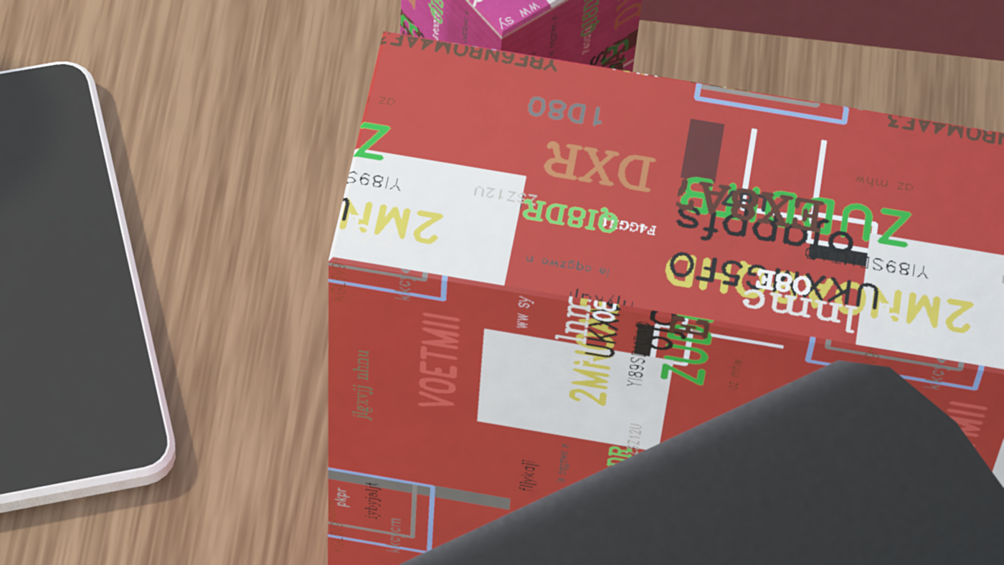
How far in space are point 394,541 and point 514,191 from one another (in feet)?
0.413

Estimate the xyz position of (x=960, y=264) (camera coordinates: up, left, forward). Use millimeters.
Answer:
(4, -100, 721)

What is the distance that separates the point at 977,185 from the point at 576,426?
106 millimetres

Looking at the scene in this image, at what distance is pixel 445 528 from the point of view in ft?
2.642

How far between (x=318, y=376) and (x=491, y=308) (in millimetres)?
234

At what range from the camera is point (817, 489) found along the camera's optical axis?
0.504 m

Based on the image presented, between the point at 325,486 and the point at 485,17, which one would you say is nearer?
the point at 485,17

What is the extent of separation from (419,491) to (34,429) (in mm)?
172

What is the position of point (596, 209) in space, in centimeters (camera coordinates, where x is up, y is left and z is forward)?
(1.6, -2.1, 72.4)

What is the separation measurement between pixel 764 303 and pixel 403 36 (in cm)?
10.5

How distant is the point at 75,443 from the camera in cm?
92.2

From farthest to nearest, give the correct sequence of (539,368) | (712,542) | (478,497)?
(478,497) → (539,368) → (712,542)

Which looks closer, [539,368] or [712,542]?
[712,542]

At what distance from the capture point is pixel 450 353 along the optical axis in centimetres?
73.8

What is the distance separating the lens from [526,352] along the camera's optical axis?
732 mm

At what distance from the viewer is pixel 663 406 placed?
0.741 metres

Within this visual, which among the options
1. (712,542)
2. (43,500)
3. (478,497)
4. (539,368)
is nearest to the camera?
(712,542)

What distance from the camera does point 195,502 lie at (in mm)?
923

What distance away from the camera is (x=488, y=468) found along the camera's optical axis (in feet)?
2.551

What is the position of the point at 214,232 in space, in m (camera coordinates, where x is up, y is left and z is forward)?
(0.015, 0.084, 0.972)

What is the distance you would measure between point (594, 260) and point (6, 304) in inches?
11.03

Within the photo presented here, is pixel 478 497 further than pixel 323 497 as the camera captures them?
No

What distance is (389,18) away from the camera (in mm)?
1018
